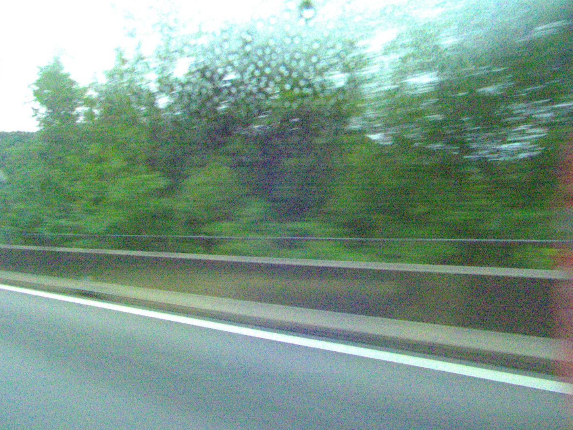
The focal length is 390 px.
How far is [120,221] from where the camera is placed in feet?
57.8

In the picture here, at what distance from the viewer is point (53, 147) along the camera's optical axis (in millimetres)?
40419

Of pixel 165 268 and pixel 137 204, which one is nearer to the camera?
pixel 165 268

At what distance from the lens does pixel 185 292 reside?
781 cm

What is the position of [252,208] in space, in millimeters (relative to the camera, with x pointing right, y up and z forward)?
(-1543, 285, 17827)

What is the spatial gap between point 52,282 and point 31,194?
81.5ft

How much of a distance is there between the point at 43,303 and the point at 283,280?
4974 millimetres

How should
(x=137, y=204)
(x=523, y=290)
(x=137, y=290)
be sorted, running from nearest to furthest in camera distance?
1. (x=523, y=290)
2. (x=137, y=290)
3. (x=137, y=204)

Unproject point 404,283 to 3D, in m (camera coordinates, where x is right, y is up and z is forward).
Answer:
(1.67, -0.93, 5.49)

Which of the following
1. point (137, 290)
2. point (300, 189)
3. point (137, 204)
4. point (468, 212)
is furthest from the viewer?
point (300, 189)

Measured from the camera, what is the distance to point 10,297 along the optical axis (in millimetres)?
8327

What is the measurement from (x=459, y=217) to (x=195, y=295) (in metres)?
9.10

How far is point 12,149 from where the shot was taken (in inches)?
1529

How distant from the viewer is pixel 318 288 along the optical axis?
6.23 m

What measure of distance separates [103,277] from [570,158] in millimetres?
14970

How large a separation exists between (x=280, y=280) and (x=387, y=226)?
35.7ft

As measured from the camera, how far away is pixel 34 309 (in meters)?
7.06

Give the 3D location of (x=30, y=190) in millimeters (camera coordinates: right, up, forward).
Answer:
(-21271, 1950, 32221)

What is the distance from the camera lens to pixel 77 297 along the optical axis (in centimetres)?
823

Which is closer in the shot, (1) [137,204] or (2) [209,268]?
(2) [209,268]

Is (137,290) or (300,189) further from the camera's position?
(300,189)

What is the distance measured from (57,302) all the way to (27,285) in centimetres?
304

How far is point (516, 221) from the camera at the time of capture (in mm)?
11793
